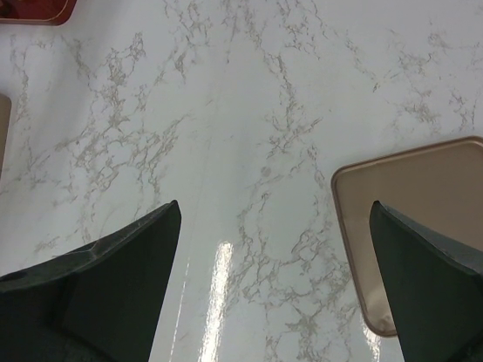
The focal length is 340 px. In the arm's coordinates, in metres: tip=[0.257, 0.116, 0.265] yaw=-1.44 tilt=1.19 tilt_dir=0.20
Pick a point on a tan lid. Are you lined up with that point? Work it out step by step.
Tan lid: at (436, 217)
Spot straight below the gripper: (316, 252)
Offset right in the picture ~ 0.132 m
Offset up in the picture ~ 0.033 m
Picture right, in the arm's axes = (cos(yaw), sin(yaw)) = (cos(-1.44), sin(-1.44)) = (0.130, -0.991)
Picture up, in the arm's axes = (-sin(yaw), cos(yaw)) = (0.991, 0.130)
Move = offset right * picture right + offset up * picture up = 0.132 * (0.130, -0.991) + 0.033 * (0.991, 0.130) = (0.050, -0.127) m
New position = tip + move = (0.257, 0.116) + (0.050, -0.127) = (0.307, -0.011) m
Distance to move = sqrt(0.050**2 + (-0.127)**2) = 0.136 m
Lined up (within 0.02 m)? 0.136 >= 0.02, so no
